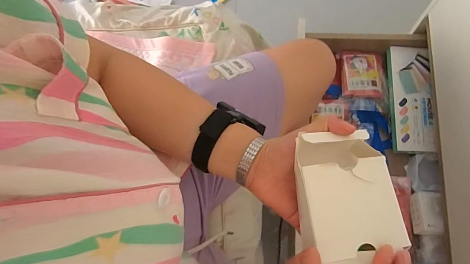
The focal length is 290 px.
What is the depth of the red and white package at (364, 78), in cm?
87.6
